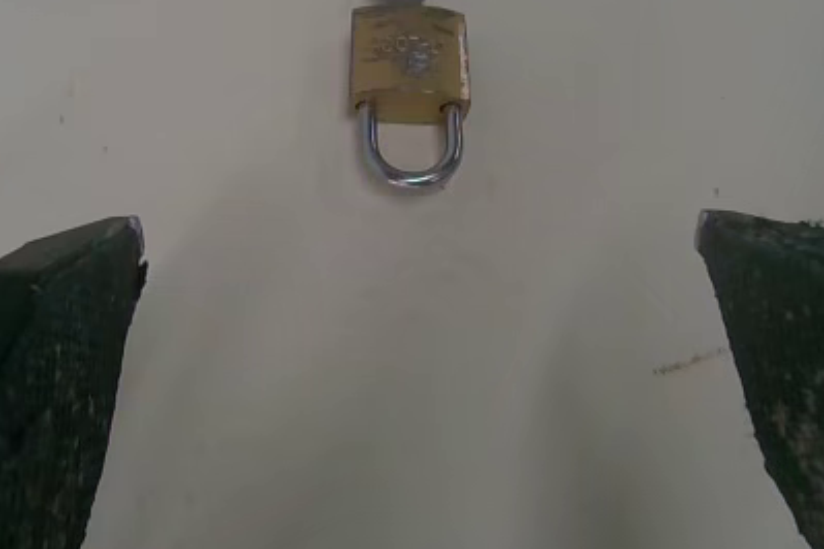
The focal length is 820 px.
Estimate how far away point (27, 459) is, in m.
0.068
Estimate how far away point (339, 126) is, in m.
0.163
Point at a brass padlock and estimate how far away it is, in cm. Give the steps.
Location: (407, 44)
Edge pixels: (350, 76), (467, 76)
Size in the image = 467 - 350 = 117 px
Actual size ~ 2.3 cm
Depth = focal length * actual size / size in the image = 820 * 2.3 / 117 = 16.1 cm
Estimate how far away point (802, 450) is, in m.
0.080
